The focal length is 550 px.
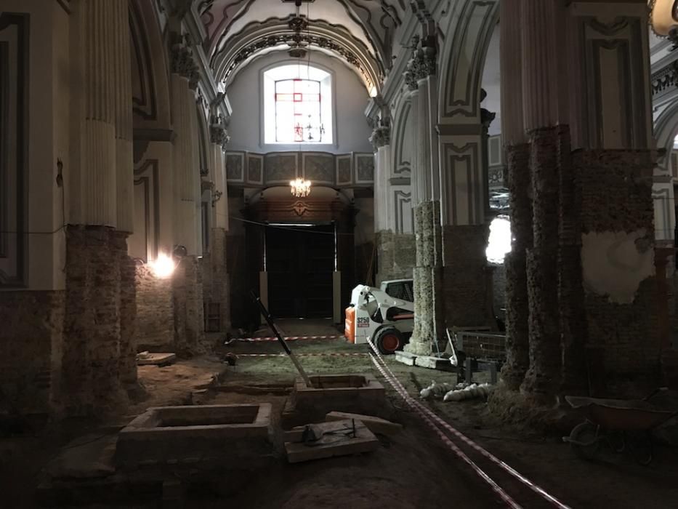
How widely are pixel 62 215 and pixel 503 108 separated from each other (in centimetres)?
581

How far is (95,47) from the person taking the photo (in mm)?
6781

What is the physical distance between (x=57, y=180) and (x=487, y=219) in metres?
8.80

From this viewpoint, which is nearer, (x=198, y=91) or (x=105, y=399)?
(x=105, y=399)

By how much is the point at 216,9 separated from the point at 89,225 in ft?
36.4

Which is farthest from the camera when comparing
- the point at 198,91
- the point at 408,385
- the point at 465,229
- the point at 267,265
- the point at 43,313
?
the point at 267,265

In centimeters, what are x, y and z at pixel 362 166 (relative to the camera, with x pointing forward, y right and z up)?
(2022, 86, 325)

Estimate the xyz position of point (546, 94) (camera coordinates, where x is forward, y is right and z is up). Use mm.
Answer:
(6770, 2572, 1981)

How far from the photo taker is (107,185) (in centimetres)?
672

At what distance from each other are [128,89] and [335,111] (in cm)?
1417

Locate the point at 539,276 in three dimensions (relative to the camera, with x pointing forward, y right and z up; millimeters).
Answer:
(6738, 2479, -274)

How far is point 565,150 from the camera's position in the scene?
668 cm

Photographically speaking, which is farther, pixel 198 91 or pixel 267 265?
pixel 267 265

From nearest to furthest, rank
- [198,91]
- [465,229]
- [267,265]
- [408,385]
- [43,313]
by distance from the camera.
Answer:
[43,313]
[408,385]
[465,229]
[198,91]
[267,265]

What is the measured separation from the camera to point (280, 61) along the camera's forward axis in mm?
20719

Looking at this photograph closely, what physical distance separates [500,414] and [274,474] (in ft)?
11.2

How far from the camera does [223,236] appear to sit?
1809cm

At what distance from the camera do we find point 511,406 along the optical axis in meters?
6.87

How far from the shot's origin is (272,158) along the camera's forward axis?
1992cm

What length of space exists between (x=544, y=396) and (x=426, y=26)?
9046 millimetres

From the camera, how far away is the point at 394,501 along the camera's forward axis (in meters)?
4.07

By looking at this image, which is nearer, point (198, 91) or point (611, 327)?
point (611, 327)

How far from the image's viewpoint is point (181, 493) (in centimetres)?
470
